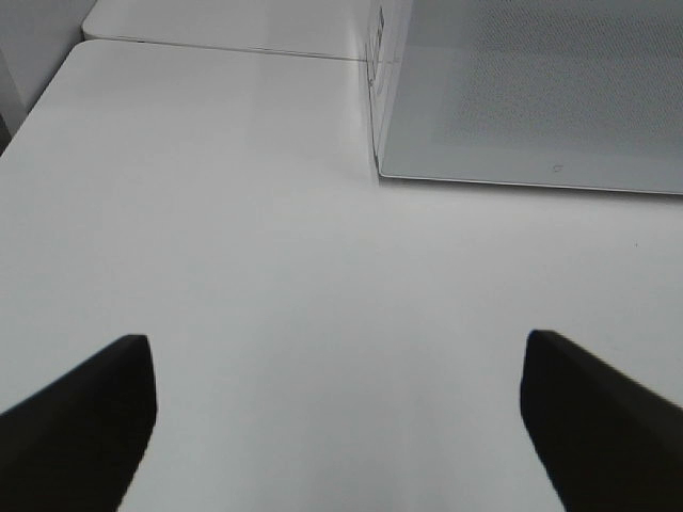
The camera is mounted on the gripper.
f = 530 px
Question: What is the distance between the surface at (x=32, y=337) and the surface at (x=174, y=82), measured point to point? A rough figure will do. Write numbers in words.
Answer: Thirty-five centimetres.

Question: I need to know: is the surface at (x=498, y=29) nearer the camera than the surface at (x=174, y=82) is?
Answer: Yes.

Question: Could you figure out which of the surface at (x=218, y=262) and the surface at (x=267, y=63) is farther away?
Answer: The surface at (x=267, y=63).

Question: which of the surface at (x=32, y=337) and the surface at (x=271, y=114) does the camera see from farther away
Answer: The surface at (x=271, y=114).

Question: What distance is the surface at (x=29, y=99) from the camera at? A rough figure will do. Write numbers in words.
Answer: Fifty-eight centimetres.

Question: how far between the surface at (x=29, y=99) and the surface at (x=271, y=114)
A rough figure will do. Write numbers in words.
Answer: Twenty-six centimetres.

